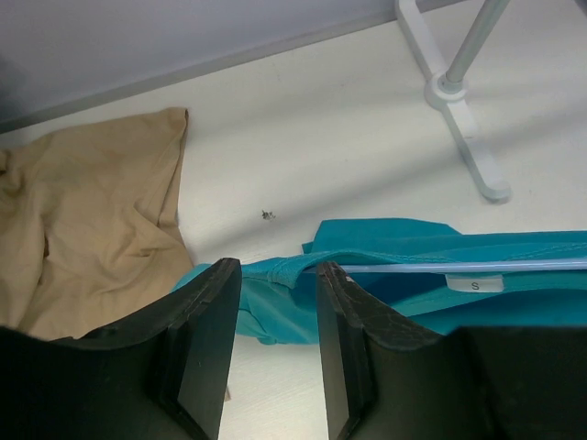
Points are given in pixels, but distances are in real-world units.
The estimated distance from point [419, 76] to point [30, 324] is 65.1 cm.
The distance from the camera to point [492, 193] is 49.3 cm.
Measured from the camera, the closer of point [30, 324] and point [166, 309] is point [166, 309].
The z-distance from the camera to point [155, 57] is 55.9 cm.
